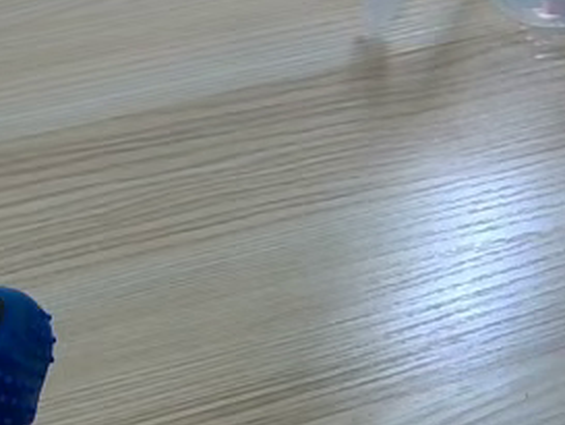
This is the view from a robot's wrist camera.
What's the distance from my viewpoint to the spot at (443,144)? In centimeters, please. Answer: 34.2
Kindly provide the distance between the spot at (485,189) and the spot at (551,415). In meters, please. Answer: 0.098
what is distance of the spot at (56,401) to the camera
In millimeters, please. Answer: 282
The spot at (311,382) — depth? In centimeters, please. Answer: 27.9
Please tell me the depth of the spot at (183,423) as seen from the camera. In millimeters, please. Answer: 273
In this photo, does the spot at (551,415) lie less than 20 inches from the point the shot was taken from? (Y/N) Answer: Y
